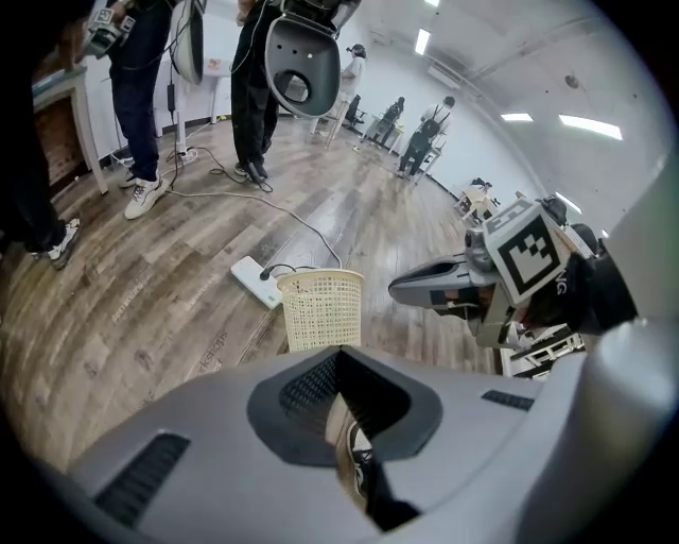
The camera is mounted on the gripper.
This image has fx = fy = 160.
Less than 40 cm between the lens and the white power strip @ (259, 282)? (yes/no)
No.
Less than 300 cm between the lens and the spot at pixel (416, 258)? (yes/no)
Yes.
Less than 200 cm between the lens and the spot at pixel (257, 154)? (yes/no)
Yes.
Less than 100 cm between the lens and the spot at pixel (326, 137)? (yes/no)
No.
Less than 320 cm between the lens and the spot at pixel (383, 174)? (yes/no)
Yes.
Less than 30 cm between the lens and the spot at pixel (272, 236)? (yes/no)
No.
